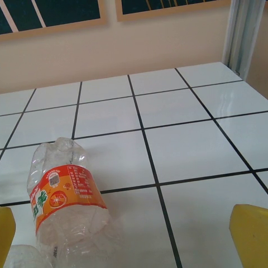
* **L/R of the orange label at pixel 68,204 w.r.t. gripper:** Left.
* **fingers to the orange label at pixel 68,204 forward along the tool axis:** 0.05 meters.
